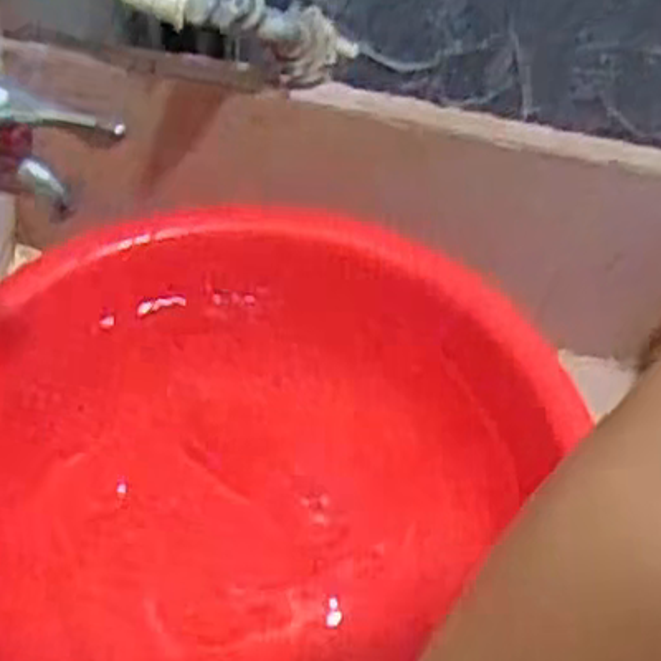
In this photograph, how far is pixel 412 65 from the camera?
0.99 meters

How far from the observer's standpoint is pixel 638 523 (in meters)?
0.33

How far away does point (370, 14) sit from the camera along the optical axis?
3.148 ft

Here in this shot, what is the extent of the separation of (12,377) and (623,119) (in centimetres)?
58.0

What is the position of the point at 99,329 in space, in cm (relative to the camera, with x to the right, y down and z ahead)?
(-14.3, -0.1, 74.1)

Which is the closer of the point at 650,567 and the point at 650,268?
the point at 650,567

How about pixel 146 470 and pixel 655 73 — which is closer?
pixel 146 470

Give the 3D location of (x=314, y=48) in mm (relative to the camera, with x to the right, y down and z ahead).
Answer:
(-9, -168, 715)

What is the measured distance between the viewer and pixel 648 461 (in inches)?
12.93

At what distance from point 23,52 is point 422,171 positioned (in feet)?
0.88

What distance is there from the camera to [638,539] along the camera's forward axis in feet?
1.09

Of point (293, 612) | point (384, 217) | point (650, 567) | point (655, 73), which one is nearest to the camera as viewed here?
point (650, 567)

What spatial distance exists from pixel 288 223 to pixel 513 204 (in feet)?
0.48

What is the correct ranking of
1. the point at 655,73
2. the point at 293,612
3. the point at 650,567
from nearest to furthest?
the point at 650,567 < the point at 293,612 < the point at 655,73

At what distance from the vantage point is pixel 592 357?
87.6 cm

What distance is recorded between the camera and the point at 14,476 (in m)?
0.69

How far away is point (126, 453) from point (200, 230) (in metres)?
0.14

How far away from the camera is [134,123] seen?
805 mm

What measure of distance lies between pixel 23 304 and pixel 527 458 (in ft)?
1.01

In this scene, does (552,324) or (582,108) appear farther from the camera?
(582,108)

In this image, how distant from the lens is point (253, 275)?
2.506ft

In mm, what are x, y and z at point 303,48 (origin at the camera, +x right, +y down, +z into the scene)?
(-16, -167, 712)

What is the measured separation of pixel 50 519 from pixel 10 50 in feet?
0.98
